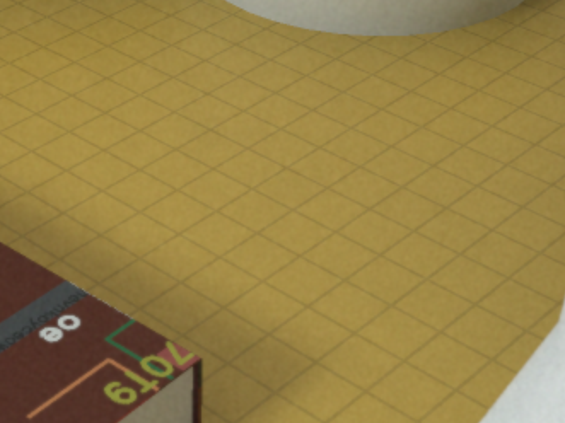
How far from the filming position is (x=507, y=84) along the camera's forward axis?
67.1cm

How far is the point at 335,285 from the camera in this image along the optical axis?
541 millimetres

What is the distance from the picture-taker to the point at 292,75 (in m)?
0.671

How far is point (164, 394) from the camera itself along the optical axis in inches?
17.59

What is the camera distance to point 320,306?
20.88 inches
